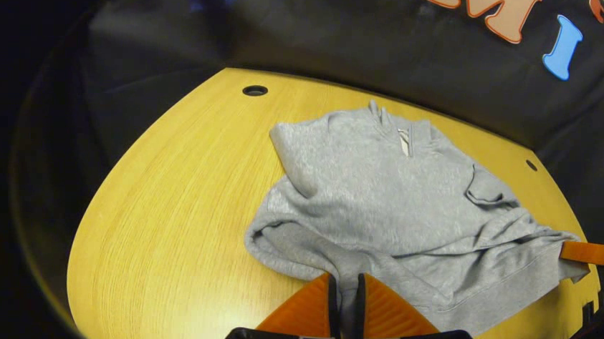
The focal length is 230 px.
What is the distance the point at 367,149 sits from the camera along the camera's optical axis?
12.70 inches

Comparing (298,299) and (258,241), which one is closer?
(298,299)

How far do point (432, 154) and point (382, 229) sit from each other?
0.21 m

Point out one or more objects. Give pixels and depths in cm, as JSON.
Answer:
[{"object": "garment", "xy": [395, 207], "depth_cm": 24.2}, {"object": "yellow wood-grain tabletop", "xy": [180, 222], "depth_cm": 22.7}]

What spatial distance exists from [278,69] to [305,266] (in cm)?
48.6

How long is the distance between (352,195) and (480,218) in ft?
0.67

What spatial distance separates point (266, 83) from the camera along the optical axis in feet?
1.58

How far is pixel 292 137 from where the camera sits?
0.30 m

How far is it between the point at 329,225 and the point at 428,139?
0.957 ft

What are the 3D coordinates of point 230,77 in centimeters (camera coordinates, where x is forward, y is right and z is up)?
(48.8, -17.9, 24.4)

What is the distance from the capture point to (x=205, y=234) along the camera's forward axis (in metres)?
0.22

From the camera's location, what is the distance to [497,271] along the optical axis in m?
0.17

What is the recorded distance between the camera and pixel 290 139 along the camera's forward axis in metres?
0.29

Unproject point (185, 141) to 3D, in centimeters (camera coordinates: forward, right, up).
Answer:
(32.1, -18.3, 4.9)

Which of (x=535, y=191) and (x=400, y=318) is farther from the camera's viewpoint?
(x=535, y=191)

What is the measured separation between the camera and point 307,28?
1.251 ft

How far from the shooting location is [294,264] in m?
0.18

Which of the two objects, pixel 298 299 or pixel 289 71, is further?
pixel 289 71
